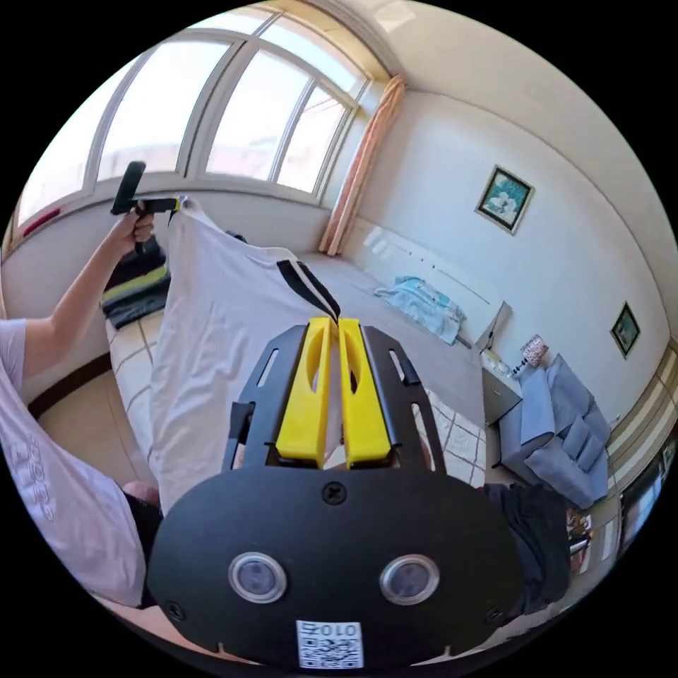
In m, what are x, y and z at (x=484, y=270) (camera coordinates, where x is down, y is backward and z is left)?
(-0.906, -1.848, -1.702)

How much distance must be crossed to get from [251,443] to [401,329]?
5.860 feet

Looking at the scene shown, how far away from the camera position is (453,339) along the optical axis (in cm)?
187.1

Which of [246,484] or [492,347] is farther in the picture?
[492,347]

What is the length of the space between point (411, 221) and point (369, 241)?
647 millimetres

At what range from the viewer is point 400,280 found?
91.00 inches

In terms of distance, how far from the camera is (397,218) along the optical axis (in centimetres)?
216.1

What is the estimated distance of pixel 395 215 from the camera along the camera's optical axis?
2.161 metres

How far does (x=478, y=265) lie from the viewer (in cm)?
187.4

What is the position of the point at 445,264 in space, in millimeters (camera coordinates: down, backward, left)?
(-1009, -2086, -1294)

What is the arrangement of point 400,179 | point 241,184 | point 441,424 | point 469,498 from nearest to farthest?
point 469,498 < point 441,424 < point 241,184 < point 400,179

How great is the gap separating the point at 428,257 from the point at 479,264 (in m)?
0.643

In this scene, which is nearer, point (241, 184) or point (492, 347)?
point (241, 184)

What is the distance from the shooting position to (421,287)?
2118 mm

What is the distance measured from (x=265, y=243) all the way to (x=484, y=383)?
9.108ft

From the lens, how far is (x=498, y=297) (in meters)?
1.863

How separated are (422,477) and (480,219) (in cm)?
269.9

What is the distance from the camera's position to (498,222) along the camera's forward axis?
1.523 meters

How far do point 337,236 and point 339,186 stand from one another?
67.9 cm

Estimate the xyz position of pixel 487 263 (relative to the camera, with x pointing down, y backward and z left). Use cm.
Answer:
(-98.1, -179.7, -172.2)

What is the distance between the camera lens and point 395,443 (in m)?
0.062

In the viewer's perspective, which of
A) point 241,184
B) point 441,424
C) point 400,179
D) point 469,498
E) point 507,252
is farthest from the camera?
point 400,179
